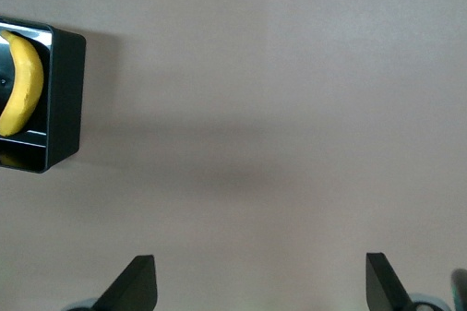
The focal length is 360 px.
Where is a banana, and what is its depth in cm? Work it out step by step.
Pixel: (29, 81)
Opposite edges: (19, 130), (22, 37)
Size in the image = sqrt((22 - 19)^2 + (130 - 37)^2) = 93 px
Physical size ≈ 16.0 cm
Distance from the camera = focal length * physical size / size in the image = 360 * 16.0 / 93 = 61.9 cm
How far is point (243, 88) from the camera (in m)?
0.634
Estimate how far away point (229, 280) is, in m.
0.701
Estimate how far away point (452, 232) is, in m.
0.658
